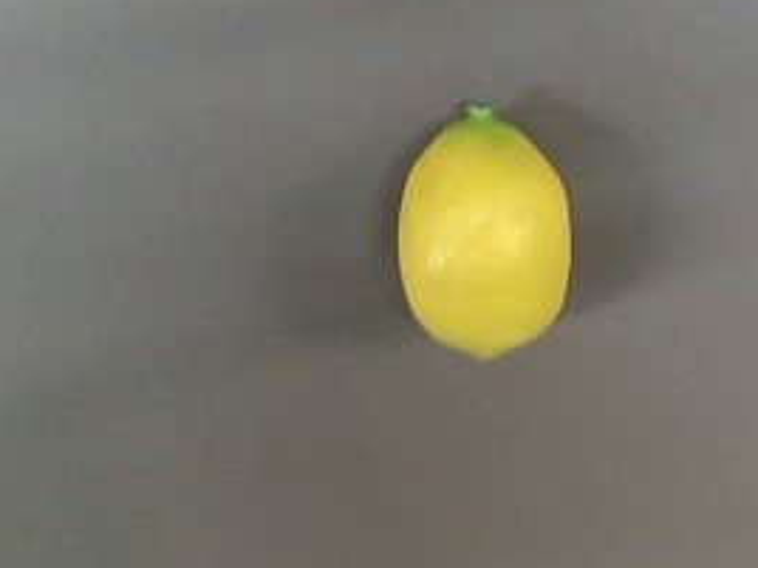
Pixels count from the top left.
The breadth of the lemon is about 5.9 cm.
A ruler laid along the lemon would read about 9.0 cm.
